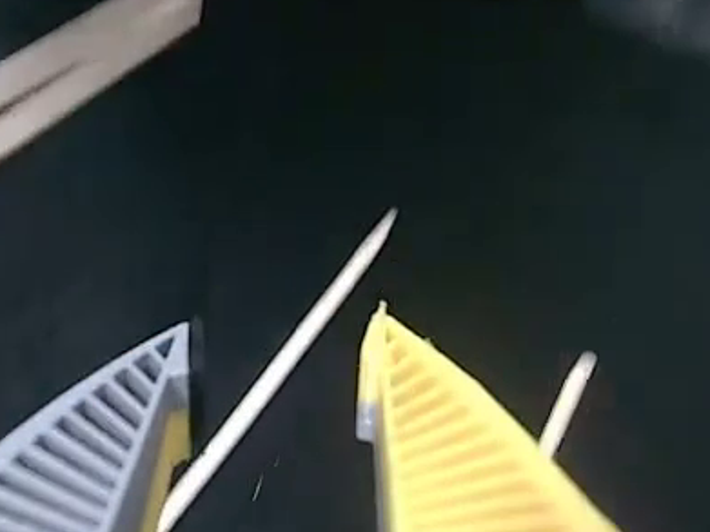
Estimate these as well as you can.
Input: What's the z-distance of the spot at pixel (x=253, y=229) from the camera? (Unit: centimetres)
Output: 30.5 cm
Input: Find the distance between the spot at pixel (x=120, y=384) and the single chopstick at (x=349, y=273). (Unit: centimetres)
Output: 20.1 cm
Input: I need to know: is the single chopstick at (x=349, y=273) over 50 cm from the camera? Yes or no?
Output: No
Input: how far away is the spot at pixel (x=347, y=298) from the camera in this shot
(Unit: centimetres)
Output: 30.6 cm
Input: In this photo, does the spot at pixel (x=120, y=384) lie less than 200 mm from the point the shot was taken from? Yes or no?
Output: Yes
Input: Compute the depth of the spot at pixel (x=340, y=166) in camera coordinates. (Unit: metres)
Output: 0.328 m
